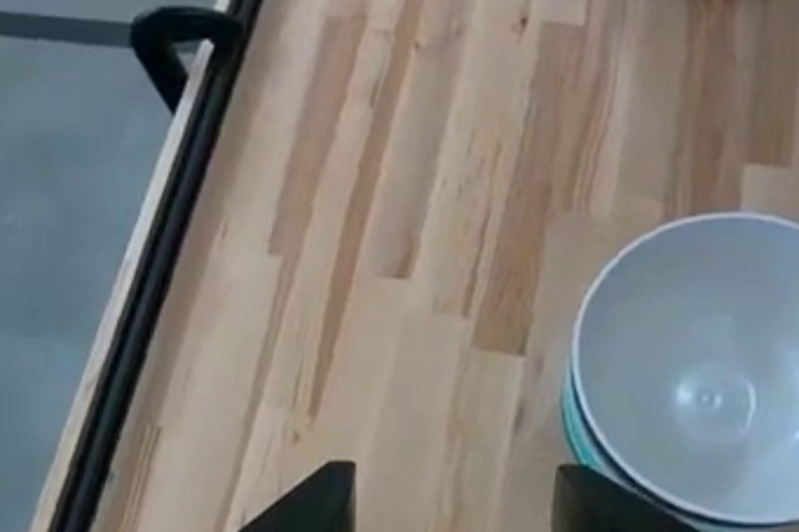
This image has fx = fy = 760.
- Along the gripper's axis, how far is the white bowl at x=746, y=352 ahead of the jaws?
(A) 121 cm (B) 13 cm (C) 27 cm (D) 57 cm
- C
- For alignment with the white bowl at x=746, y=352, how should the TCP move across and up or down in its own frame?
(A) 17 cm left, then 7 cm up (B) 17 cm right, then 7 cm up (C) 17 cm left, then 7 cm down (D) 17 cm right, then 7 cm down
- D
